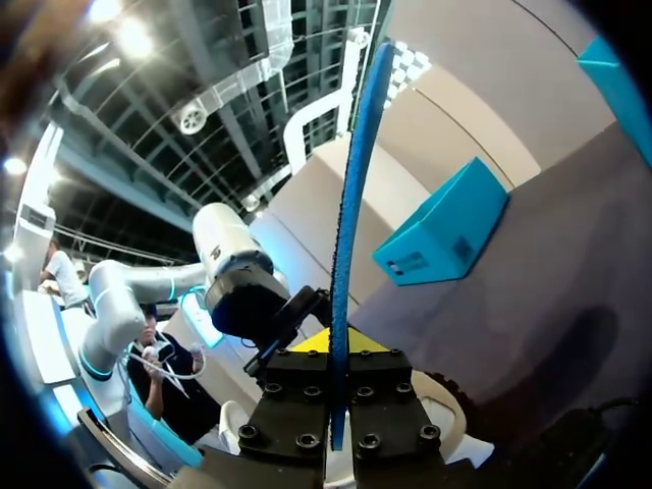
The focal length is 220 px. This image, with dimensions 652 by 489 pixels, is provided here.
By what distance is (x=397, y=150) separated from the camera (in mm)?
2044

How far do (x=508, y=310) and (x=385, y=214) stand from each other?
1599 millimetres

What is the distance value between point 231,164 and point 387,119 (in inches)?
189.15

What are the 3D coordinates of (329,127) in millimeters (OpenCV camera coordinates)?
(-327, -3801, 5864)

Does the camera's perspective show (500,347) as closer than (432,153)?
Yes

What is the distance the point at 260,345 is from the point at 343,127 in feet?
22.33

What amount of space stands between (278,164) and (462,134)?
564.3 cm

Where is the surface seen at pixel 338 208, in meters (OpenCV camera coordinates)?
(-0.012, -0.366, 1.829)

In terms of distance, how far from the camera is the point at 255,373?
0.20 m

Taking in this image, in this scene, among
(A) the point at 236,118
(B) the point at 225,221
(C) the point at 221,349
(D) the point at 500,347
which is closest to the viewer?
(D) the point at 500,347

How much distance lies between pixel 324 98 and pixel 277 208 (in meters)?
4.05

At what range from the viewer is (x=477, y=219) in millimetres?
393

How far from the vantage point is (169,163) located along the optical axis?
134.54 inches

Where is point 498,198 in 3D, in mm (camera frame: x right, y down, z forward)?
(397, -132, 418)

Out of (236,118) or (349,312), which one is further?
(236,118)

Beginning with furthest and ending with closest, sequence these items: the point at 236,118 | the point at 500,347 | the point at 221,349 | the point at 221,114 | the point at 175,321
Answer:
1. the point at 236,118
2. the point at 221,114
3. the point at 175,321
4. the point at 221,349
5. the point at 500,347

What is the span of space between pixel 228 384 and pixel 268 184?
5803 mm

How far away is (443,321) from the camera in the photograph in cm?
31.1

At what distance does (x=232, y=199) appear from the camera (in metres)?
6.10

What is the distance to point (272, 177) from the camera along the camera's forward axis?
6.07 m

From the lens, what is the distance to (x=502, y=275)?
257 millimetres

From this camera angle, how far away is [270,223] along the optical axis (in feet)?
6.65

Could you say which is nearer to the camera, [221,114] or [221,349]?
[221,349]
